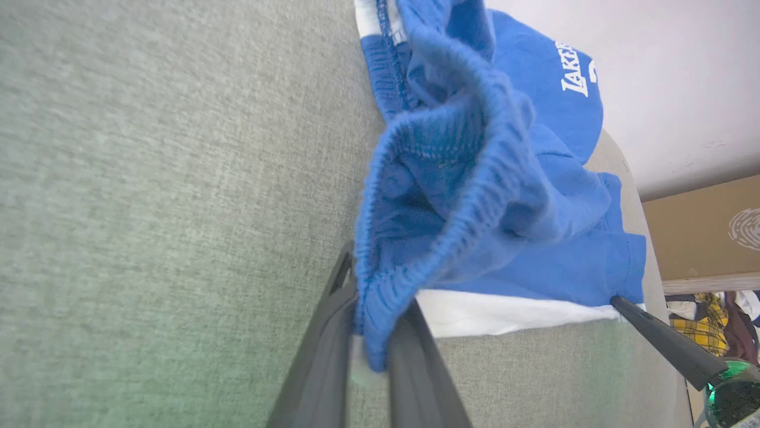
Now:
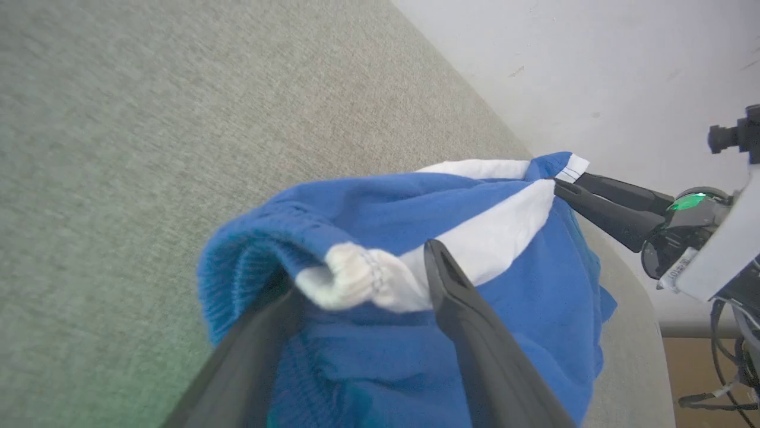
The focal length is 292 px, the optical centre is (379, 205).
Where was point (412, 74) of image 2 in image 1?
out of view
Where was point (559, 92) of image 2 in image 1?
out of view
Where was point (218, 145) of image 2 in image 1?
out of view
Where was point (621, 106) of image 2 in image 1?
out of view
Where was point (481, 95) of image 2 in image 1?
out of view
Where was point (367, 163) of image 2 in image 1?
out of view
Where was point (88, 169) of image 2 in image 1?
out of view
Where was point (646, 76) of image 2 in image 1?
out of view
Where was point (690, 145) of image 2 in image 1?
out of view
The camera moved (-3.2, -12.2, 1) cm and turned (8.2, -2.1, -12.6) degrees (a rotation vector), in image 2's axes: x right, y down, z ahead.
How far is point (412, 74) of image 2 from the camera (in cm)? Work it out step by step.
Match in image 1: out of view, so can't triangulate
Estimated depth: about 20.8 cm
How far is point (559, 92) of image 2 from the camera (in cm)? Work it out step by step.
Match in image 1: out of view, so can't triangulate
Estimated depth: about 38.4 cm
